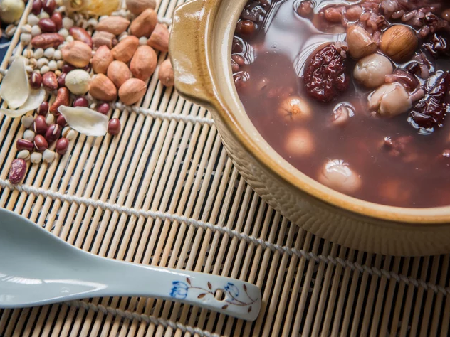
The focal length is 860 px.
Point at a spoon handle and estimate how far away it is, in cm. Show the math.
Location: (198, 289)
Edge pixels: (124, 275), (260, 304)
Apparent span = √((260 − 124)² + (304 − 275)²) = 139 px
Actual span ≈ 5.5 cm
Distance = focal length × actual span ÷ apparent span = 860 × 5.5 ÷ 139 = 34.0 cm
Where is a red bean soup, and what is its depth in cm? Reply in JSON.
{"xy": [400, 74], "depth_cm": 32.7}
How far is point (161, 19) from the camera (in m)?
0.395
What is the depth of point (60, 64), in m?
0.387
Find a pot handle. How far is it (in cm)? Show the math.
Location: (191, 52)
Edge pixels: (188, 2), (194, 101)
Apparent span = √((194 − 188)² + (101 − 2)²) = 99 px
Actual span ≈ 3.5 cm
Distance = focal length × actual span ÷ apparent span = 860 × 3.5 ÷ 99 = 30.4 cm
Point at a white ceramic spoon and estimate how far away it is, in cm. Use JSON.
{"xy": [60, 269], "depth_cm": 34.4}
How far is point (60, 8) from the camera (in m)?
0.398
